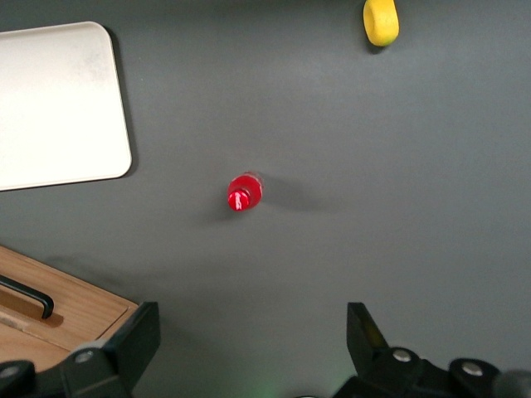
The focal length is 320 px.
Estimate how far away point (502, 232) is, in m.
0.601
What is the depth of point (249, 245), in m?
0.613
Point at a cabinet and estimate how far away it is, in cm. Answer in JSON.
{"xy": [75, 311], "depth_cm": 54.5}
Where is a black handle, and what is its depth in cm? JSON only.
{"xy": [35, 295], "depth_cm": 49.4}
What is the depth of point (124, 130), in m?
0.581
